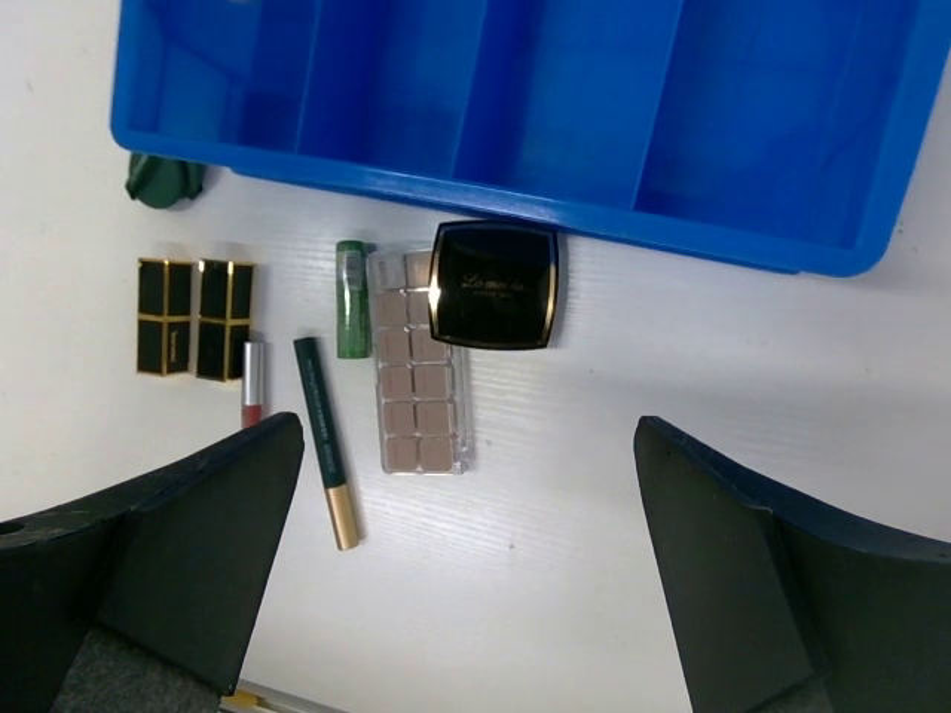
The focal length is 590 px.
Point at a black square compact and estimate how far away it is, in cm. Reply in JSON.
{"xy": [494, 284], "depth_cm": 30.1}
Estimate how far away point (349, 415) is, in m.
0.36
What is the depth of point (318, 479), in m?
0.36
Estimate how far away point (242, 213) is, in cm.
36.4
